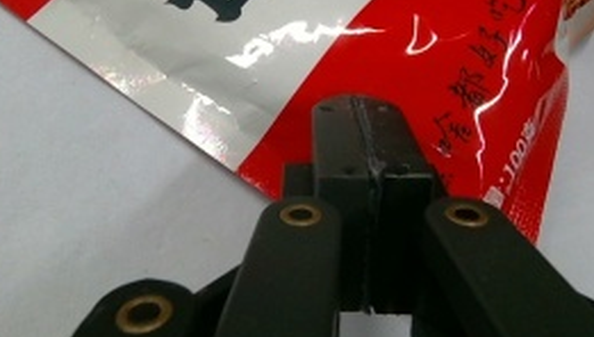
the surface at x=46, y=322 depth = 9.1 cm
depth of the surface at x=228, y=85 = 11.5 cm
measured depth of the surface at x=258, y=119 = 11.3 cm
